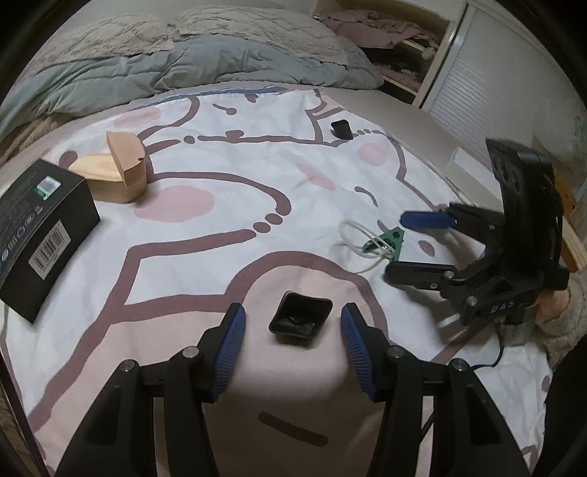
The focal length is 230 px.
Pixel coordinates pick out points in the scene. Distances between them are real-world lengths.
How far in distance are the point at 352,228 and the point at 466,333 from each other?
0.14 meters

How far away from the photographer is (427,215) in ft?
0.64

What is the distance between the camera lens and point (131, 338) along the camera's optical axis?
0.09 metres

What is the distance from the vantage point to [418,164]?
0.979 ft

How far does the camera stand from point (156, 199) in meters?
0.15

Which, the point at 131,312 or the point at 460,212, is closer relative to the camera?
the point at 131,312

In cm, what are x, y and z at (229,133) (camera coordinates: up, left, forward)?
(14.0, 7.4, 23.5)

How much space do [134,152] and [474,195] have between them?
551 mm

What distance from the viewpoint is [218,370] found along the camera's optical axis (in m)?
0.07

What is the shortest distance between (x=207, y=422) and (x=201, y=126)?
280 millimetres

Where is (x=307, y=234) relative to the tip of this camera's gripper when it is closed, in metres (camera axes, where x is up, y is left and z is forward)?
(0.048, -0.013, 0.037)

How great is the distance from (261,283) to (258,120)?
24.1 centimetres

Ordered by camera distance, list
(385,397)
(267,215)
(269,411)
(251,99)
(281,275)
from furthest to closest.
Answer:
(251,99), (267,215), (281,275), (269,411), (385,397)

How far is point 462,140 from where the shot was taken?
2.453 feet

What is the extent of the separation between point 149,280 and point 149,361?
1.92 inches

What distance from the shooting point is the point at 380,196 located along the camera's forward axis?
9.03 inches

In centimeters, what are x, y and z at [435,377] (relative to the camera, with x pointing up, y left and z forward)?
(-4.8, -5.4, 6.2)

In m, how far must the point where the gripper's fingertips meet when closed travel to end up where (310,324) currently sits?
0.02

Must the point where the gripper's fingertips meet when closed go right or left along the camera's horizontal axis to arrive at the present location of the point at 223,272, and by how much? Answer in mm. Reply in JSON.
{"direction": "left", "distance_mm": 41}

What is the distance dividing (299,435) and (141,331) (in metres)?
0.10

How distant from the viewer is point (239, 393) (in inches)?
3.58

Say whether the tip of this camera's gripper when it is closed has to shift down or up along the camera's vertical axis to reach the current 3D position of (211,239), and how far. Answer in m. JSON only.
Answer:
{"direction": "up", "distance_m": 0.043}

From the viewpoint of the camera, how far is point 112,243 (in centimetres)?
11.9

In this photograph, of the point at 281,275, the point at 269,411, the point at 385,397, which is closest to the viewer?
the point at 385,397

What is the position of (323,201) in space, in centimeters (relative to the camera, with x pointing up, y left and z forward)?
(4.5, -2.9, 19.8)

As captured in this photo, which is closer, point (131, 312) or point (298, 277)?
point (131, 312)

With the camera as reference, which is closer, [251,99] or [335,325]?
[335,325]
